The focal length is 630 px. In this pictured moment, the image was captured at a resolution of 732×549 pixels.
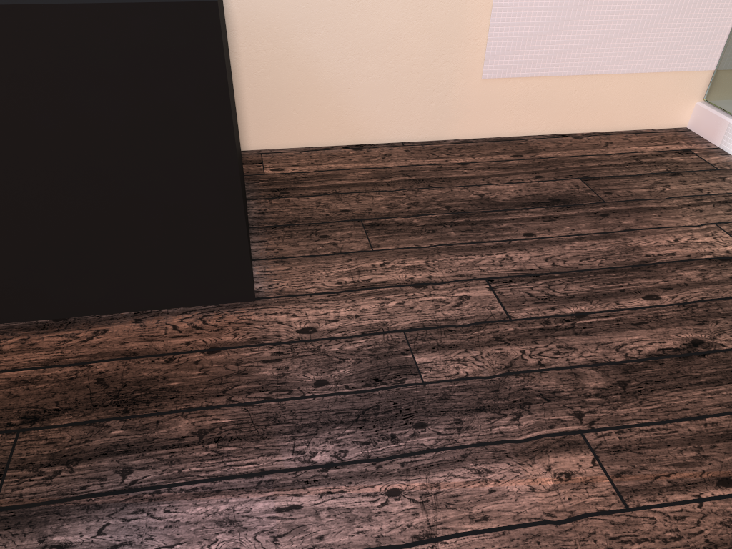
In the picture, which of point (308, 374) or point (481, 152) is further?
point (481, 152)

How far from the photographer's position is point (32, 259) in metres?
1.56

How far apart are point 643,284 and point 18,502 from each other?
1.70 metres

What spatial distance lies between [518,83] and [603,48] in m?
0.37

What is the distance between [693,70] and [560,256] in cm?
142

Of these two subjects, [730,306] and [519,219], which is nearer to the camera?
[730,306]

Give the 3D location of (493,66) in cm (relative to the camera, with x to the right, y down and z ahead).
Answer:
(53, -96, 261)

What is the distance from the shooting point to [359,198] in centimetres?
231

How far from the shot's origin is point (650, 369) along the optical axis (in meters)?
1.58

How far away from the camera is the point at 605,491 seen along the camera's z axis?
1.29 meters

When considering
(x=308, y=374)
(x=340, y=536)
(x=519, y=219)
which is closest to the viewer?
(x=340, y=536)

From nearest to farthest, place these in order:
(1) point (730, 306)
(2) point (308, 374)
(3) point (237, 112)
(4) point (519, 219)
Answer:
(2) point (308, 374) → (1) point (730, 306) → (4) point (519, 219) → (3) point (237, 112)

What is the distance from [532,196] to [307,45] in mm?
1036

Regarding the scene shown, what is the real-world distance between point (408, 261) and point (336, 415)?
68 centimetres

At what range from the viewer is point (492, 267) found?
1.94m

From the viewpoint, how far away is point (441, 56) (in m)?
2.55

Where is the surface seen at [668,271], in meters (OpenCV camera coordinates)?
(0.93, -0.09, 1.95)

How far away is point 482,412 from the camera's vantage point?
1.45m

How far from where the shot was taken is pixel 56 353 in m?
1.59

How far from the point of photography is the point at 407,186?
7.85 feet

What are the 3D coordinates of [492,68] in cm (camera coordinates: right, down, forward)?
(52, -96, 261)

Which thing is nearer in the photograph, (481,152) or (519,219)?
(519,219)

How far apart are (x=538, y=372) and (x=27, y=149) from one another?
129 cm
